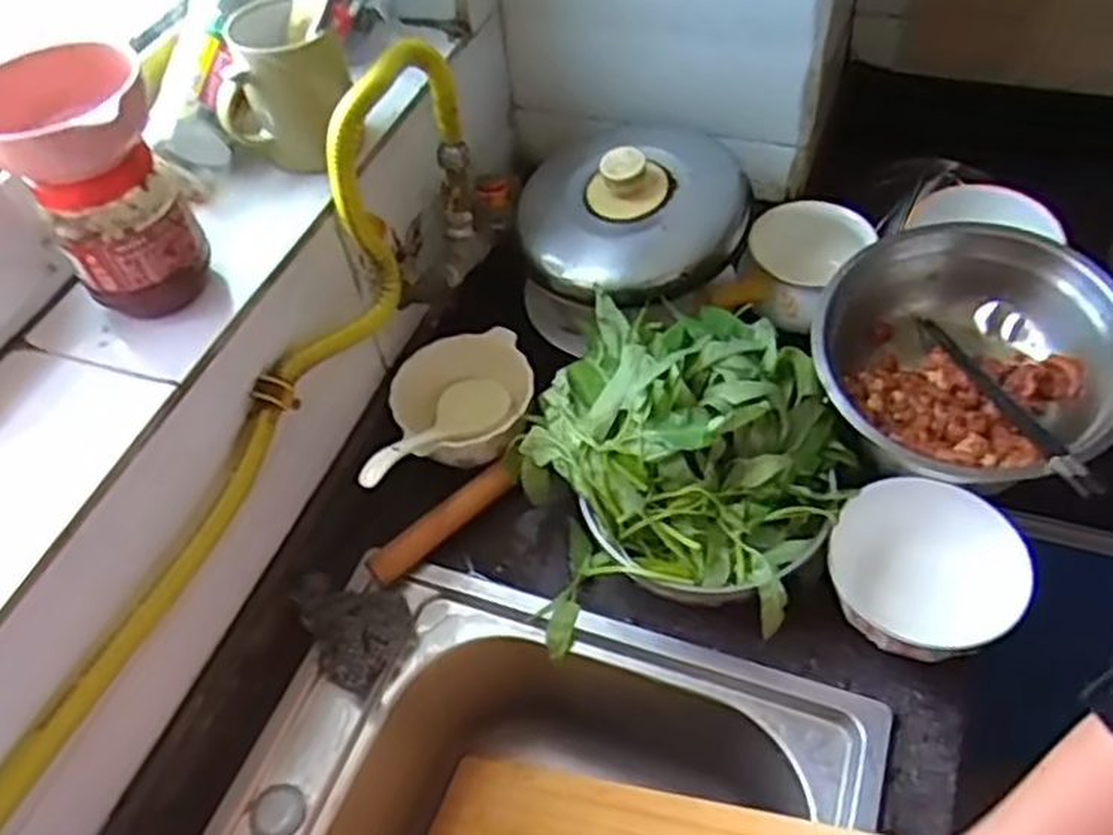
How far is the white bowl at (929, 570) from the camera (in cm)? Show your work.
Endpoints: (827, 570), (1033, 570)
Physical size ≈ 15.5 cm
Apparent size = 1033 - 827 = 206 px
Focal length ≈ 880 px
Depth = focal length · physical size / apparent size = 880 · 15.5 / 206 = 66.2 cm
